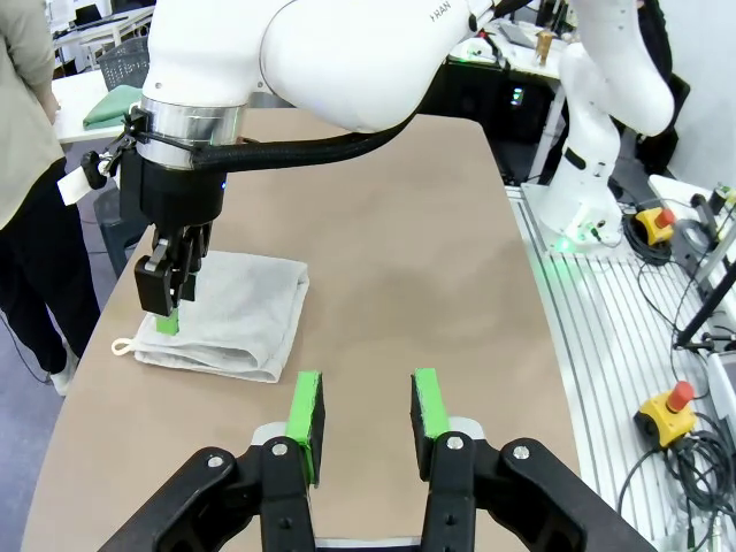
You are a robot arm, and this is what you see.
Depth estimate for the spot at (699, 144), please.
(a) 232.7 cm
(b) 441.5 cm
(a) 232.7 cm
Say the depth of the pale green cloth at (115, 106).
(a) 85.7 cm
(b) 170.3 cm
(a) 85.7 cm
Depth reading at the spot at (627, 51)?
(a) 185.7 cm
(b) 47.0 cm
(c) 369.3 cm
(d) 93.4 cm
(b) 47.0 cm
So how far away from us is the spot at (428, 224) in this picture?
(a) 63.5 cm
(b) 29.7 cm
(a) 63.5 cm
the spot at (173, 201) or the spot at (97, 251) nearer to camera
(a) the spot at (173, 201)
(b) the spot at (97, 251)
(a) the spot at (173, 201)
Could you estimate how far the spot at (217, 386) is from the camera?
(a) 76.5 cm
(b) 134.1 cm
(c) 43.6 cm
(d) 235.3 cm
(c) 43.6 cm
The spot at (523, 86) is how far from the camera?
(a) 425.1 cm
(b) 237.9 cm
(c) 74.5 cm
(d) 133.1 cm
(b) 237.9 cm
